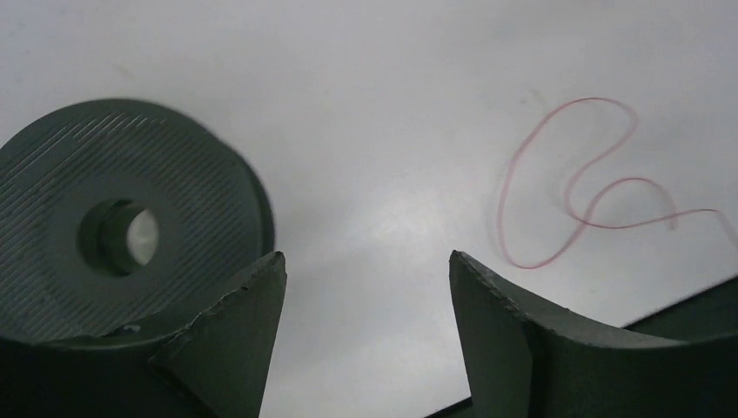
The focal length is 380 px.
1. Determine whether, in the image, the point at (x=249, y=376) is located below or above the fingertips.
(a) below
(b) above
(a) below
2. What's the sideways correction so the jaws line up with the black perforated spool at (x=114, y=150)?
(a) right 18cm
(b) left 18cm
(b) left 18cm
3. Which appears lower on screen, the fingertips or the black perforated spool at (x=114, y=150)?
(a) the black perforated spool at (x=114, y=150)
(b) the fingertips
(b) the fingertips
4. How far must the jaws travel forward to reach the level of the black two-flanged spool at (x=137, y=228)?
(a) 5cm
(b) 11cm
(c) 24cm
(b) 11cm
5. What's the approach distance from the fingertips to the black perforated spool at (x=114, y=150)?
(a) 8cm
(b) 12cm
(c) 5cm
(b) 12cm
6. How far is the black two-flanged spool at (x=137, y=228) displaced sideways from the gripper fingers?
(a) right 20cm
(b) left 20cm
(b) left 20cm
